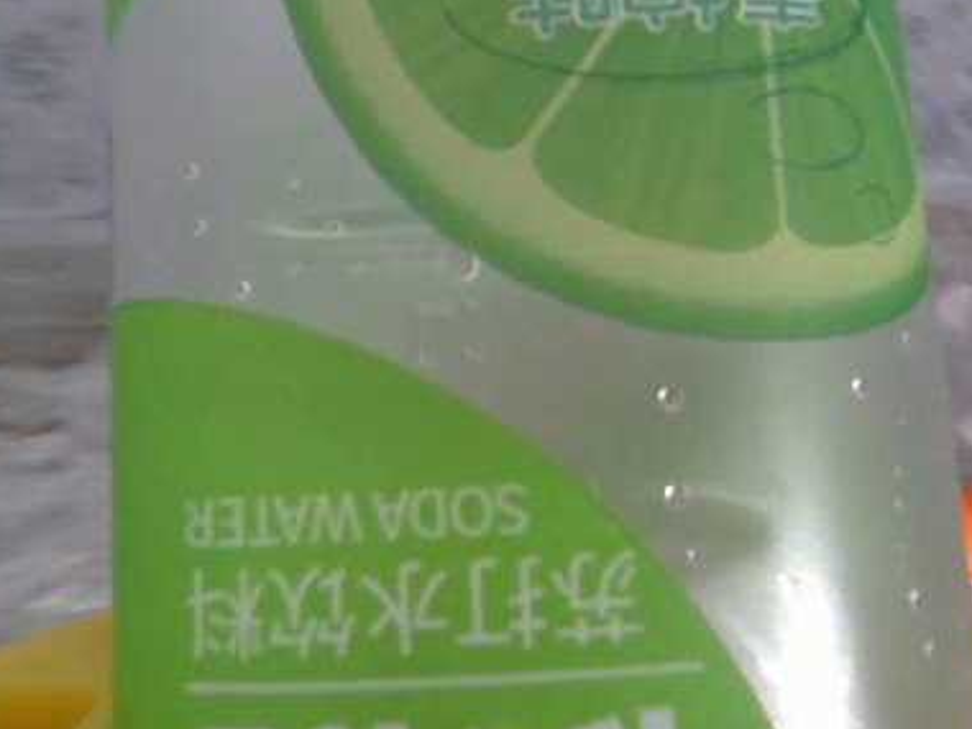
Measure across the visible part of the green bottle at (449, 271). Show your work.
Real size ≈ 5.1 cm
Edges: (115, 280), (928, 259)
Apparent size = √((928 - 115)² + (280 - 259)²) = 813 px
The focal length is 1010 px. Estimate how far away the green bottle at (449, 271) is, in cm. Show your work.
Depth = focal length · real size / apparent size = 1010 · 5.1 / 813 = 6.3 cm
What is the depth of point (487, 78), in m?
0.060
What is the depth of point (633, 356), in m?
0.057
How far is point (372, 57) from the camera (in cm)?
6.1
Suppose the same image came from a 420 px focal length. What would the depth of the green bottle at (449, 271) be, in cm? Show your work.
Depth = focal length · real size / apparent size = 420 · 5.1 / 813 = 2.6 cm
